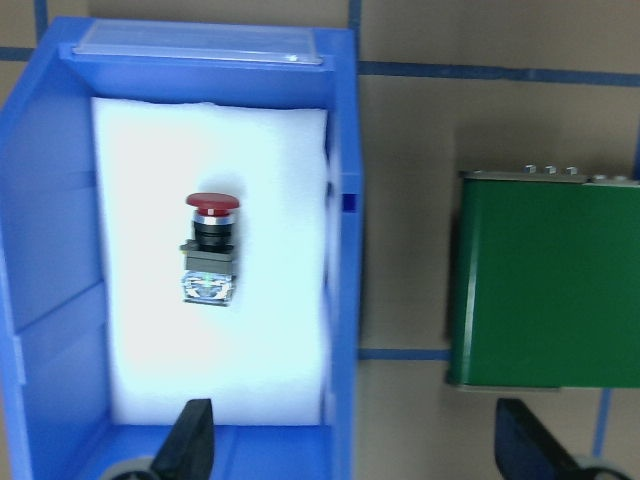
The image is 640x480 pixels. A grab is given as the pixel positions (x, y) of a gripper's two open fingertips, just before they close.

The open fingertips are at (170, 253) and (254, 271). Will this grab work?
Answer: Yes

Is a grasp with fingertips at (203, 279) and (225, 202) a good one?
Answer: No

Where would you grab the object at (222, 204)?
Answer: [[174, 244], [252, 249]]

